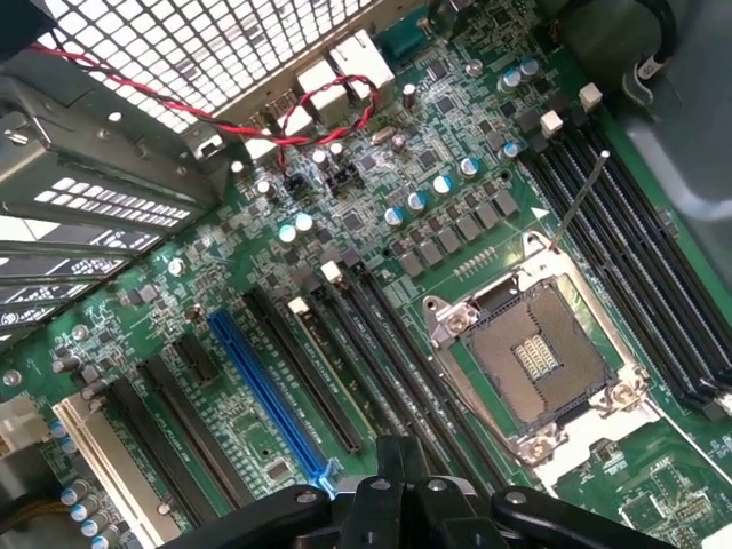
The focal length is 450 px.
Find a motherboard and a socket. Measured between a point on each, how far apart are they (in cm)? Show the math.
Motherboard: pixel (378, 195), depth ≈ 21.6 cm
Socket: pixel (538, 360), depth ≈ 21.4 cm
Gap in the image plane ≈ 11.0 cm
Depth gap = 21.6 − 21.4 = 0.2 cm
Total distance = √(gap in the image plane² + depth gap²) = √(11.0² + 0.2²) = 11.0 cm
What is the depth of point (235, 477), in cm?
22.0
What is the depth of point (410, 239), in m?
0.215
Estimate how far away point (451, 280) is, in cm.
21.5
